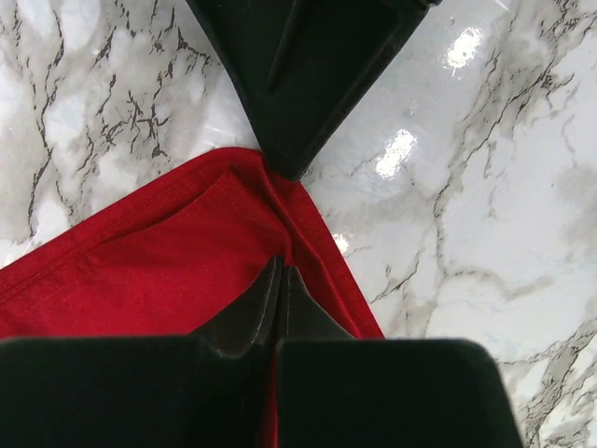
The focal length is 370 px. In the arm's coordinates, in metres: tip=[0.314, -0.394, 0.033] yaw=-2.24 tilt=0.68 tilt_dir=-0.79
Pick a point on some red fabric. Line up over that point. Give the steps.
Red fabric: at (160, 260)
Spot straight below the gripper: (283, 265)
Error right in the picture ≈ -0.052 m
Error up in the picture ≈ 0.005 m
Picture right, in the arm's axes = (cos(yaw), sin(yaw)) = (cos(-2.24), sin(-2.24)) = (-0.620, -0.784)
Picture up, in the arm's axes = (-sin(yaw), cos(yaw)) = (0.784, -0.620)
Move = error right × picture right + error up × picture up = -0.052 × (-0.620, -0.784) + 0.005 × (0.784, -0.620) = (0.036, 0.038) m
Target = tip + move = (0.314, -0.394) + (0.036, 0.038) = (0.350, -0.356) m
Length of the move = √(0.036² + 0.038²) = 0.052 m
Lined up to begin with (within 0.02 m)? 0.052 ≥ 0.02, so no
